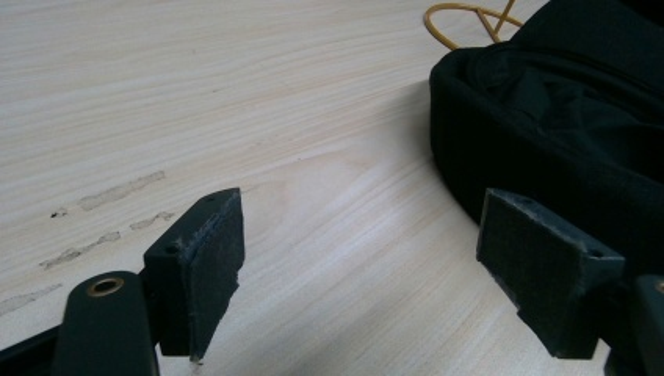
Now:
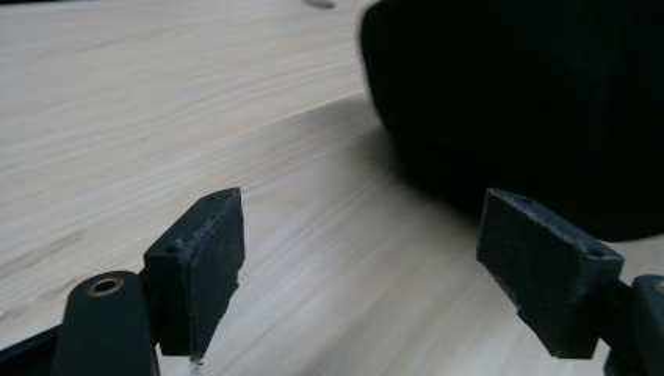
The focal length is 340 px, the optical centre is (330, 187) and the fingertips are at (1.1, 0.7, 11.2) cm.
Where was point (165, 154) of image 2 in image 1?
[234, 107]
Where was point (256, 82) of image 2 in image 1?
[317, 45]
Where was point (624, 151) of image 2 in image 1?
out of view
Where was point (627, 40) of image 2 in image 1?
out of view
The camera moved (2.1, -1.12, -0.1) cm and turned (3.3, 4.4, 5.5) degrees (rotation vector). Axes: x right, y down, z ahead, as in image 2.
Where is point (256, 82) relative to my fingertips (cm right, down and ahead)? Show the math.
Same point in image 1: (317, 45)
Lens distortion: small
With the camera's turn undone = (317, 45) rotated by (-3.3, -4.4, -5.5) degrees = (279, 70)
Disparity in x = 279 − 256 = 23 px
Pixels from centre = 279 − 330 = -51 px
Depth = (focal length × move right − pixels from centre × move ahead) / disparity = (340 × 2.1 − (-51) × (-0.1)) / 23 = (714 − 5.1) / 23 = 708.9 / 23 = 30.8 cm
Right of the camera = (x − centre x) × depth / focal length = (256 − 330) × 30.8 / 340 = -6.7 cm
Down from the camera = (y − centre y) × depth / focal length = (82 − 187) × 30.8 / 340 = -9.5 cm
Offset = (right, down, depth) − fingertips = (-6.7, -9.5, 30.8) − (1.1, 0.7, 11.2) = (-7.8, -10.2, 19.6) cm
Between the fingers? no
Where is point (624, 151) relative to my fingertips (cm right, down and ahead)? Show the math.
Same point in image 1: out of view, so can't triangulate
Estimated depth ≈ 15.3 cm
Right of the camera ≈ 13.4 cm
Down from the camera ≈ -1.7 cm
Offset = (right, down, depth) − fingertips = (13.4, -1.7, 15.3) − (1.1, 0.7, 11.2) = (12.3, -2.4, 4.1) cm
Between the fingers? no
